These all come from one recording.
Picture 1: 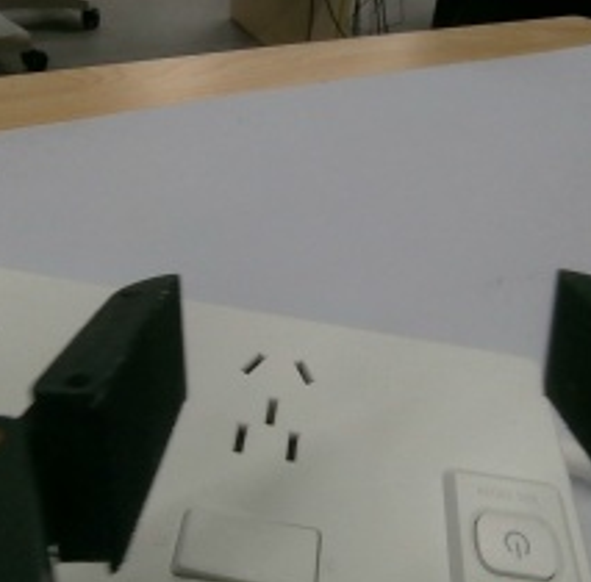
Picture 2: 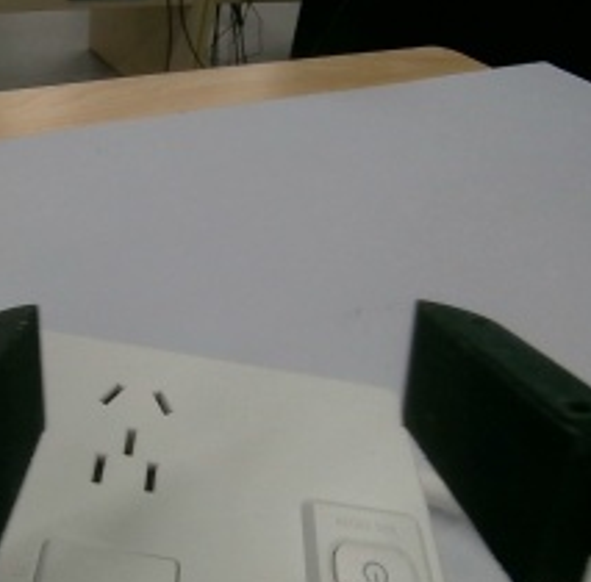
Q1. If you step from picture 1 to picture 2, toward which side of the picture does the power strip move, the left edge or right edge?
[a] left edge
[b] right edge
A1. a

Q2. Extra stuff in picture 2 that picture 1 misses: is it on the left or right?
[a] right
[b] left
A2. a

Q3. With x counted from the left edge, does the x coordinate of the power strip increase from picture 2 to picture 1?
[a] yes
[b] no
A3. a

